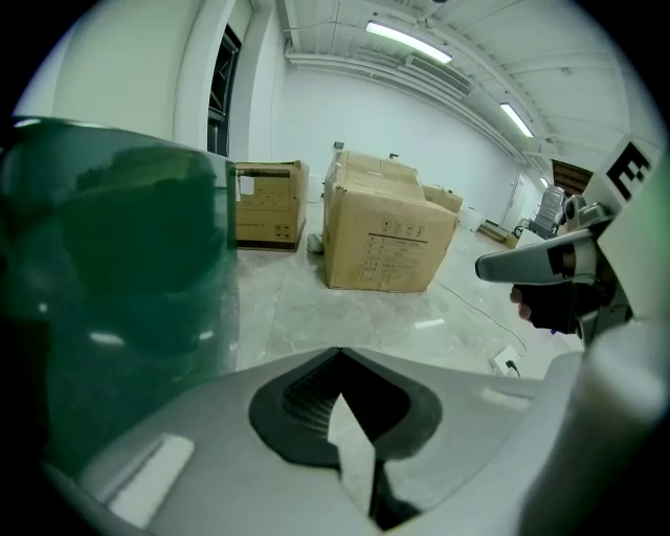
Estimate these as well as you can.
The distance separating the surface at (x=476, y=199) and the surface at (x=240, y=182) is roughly 488 centimetres.
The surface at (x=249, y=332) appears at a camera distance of 49 centimetres.
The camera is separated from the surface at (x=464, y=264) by 126 centimetres.
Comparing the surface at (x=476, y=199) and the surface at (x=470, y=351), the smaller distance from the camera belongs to the surface at (x=470, y=351).
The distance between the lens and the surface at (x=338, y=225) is 57 centimetres.
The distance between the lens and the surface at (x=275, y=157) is 202 centimetres.
